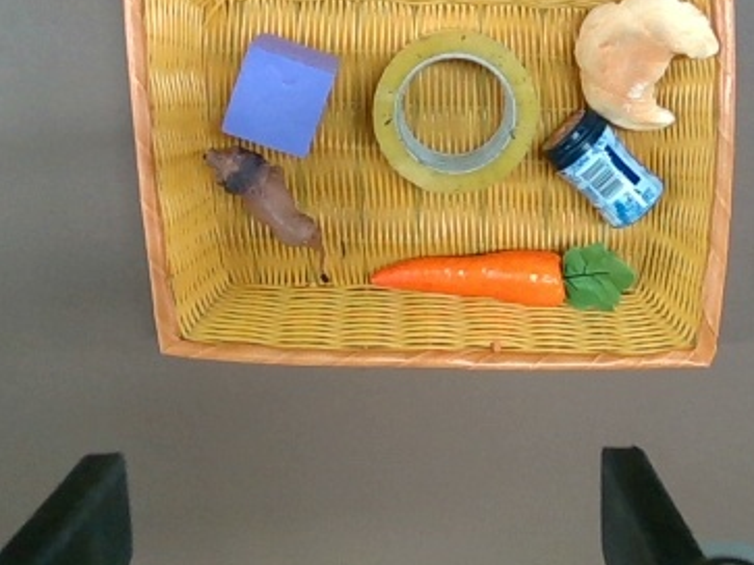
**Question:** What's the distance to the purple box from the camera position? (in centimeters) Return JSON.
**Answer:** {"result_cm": 52.7}

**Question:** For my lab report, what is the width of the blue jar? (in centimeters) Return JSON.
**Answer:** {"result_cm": 4.1}

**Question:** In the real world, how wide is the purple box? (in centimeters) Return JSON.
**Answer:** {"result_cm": 5.8}

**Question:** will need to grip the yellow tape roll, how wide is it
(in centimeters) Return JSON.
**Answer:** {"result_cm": 11.4}

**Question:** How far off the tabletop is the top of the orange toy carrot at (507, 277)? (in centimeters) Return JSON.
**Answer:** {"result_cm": 3.3}

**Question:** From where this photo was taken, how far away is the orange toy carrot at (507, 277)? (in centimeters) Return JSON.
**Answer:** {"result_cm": 58.6}

